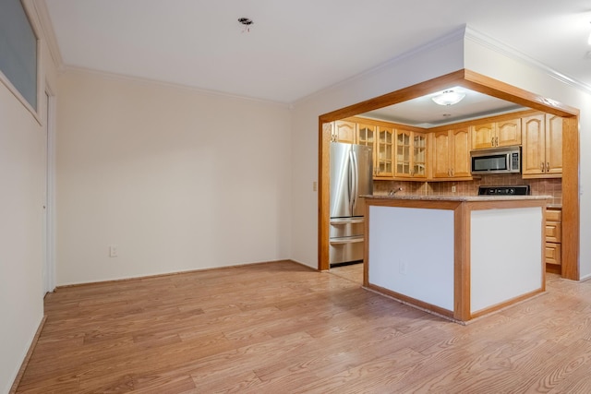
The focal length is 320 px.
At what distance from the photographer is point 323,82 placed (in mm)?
3887

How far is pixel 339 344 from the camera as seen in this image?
7.18ft

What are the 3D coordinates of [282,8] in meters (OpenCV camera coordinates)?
(-0.10, -1.38, 2.32)

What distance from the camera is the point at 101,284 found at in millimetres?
3527

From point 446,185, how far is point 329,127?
303cm

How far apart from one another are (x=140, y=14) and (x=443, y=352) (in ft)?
10.6

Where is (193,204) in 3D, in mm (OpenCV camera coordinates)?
(-1325, 96, 4121)

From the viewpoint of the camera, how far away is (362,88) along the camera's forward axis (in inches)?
141

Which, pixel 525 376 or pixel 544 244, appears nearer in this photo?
pixel 525 376

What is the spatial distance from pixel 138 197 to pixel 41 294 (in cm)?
150

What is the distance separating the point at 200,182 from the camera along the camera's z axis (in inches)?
164

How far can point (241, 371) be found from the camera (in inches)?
73.6

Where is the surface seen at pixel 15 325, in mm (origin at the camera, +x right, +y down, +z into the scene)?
(-1593, 730, 1804)

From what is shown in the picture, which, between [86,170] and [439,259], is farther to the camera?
[86,170]

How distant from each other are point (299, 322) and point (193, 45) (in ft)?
8.56

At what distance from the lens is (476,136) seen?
525 centimetres

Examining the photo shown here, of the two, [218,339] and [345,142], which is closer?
[218,339]

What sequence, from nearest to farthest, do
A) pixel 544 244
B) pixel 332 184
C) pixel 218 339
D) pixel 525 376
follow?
pixel 525 376 → pixel 218 339 → pixel 544 244 → pixel 332 184

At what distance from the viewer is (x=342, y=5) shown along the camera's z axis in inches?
89.7

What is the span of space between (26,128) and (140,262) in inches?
85.1

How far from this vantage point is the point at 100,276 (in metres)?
3.60

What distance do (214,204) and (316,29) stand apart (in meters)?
2.55

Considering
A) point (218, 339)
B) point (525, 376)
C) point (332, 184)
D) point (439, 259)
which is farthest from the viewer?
point (332, 184)
